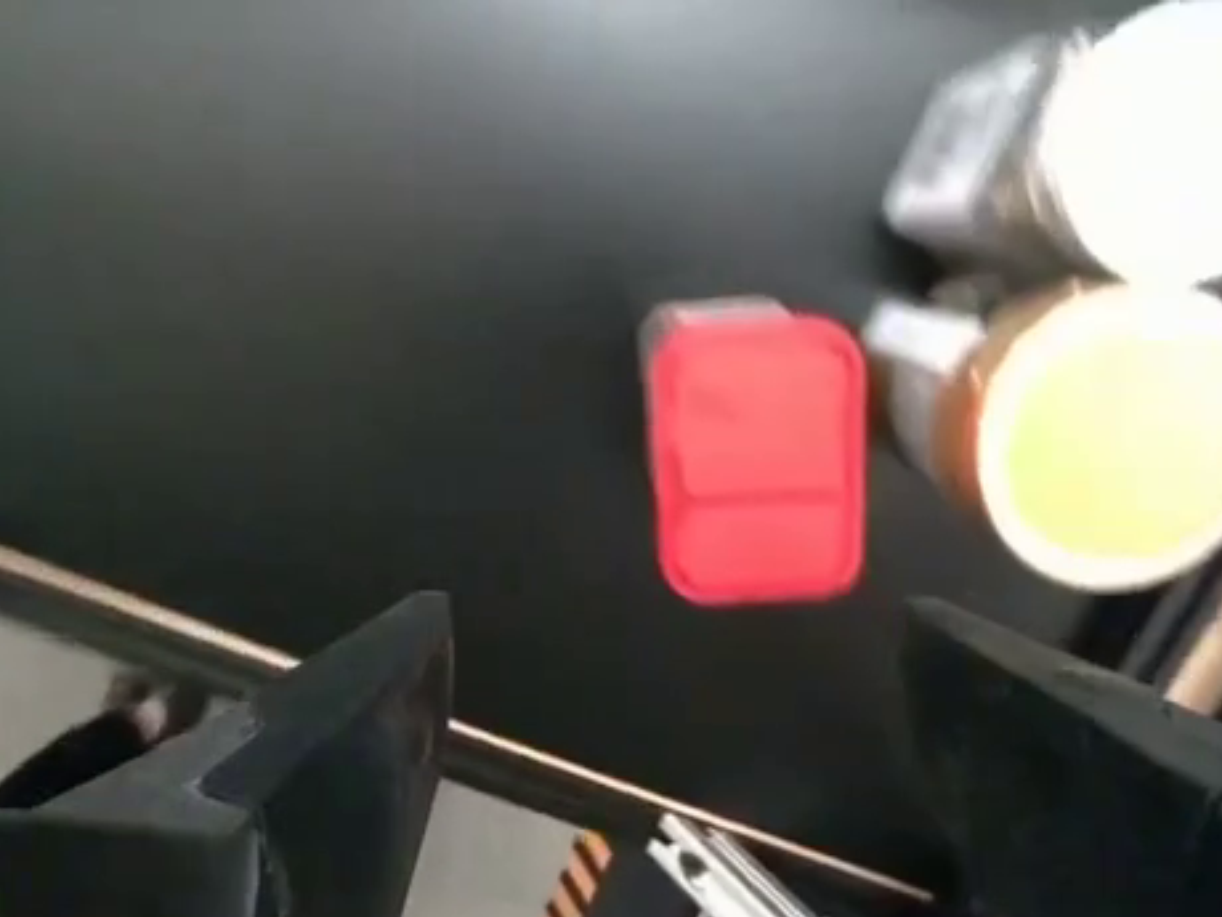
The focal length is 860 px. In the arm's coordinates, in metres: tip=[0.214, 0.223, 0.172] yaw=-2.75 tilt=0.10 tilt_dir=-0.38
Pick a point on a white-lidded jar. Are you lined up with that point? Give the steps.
White-lidded jar: at (1111, 150)
Going straight down, the gripper lands at: (669, 446)
Gap right in the picture ≈ 0.080 m
Gap up in the picture ≈ 0.063 m
Picture right, in the arm's axes = (cos(yaw), sin(yaw)) = (cos(-2.75), sin(-2.75)) = (-0.924, -0.382)
Picture up, in the arm's axes = (-sin(yaw), cos(yaw)) = (0.382, -0.924)
Move = gap right × picture right + gap up × picture up = 0.080 × (-0.924, -0.382) + 0.063 × (0.382, -0.924) = (-0.050, -0.089) m
Goal = tip + move = (0.214, 0.223) + (-0.050, -0.089) = (0.164, 0.134) m
Length of the move = √((-0.050)² + (-0.089)²) = 0.102 m
Lined up (within 0.02 m)? 0.102 ≥ 0.02, so no
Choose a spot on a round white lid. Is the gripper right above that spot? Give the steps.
Round white lid: at (1178, 131)
Going straight down, the gripper lands at: (669, 446)
Gap right in the picture ≈ 0.090 m
Gap up in the picture ≈ 0.067 m
Picture right, in the arm's axes = (cos(yaw), sin(yaw)) = (cos(-2.75), sin(-2.75)) = (-0.924, -0.382)
Picture up, in the arm's axes = (-sin(yaw), cos(yaw)) = (0.382, -0.924)
Move = gap right × picture right + gap up × picture up = 0.090 × (-0.924, -0.382) + 0.067 × (0.382, -0.924) = (-0.058, -0.096) m
Goal = tip + move = (0.214, 0.223) + (-0.058, -0.096) = (0.156, 0.127) m
Length of the move = √((-0.058)² + (-0.096)²) = 0.112 m
Lined up (within 0.02 m)? 0.112 ≥ 0.02, so no
